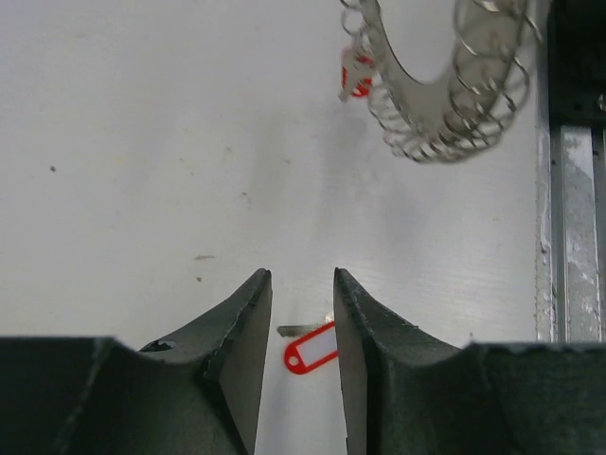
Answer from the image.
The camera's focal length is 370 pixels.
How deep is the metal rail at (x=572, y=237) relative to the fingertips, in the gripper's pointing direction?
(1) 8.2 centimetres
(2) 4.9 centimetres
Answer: (1) 8.2 centimetres
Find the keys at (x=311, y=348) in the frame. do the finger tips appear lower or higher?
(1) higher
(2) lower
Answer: (1) higher
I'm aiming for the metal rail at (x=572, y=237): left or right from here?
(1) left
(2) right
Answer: (2) right
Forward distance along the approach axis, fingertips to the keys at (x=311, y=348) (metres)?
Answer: 0.017 metres
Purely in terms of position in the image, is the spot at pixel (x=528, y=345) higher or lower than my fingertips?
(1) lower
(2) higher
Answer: (1) lower
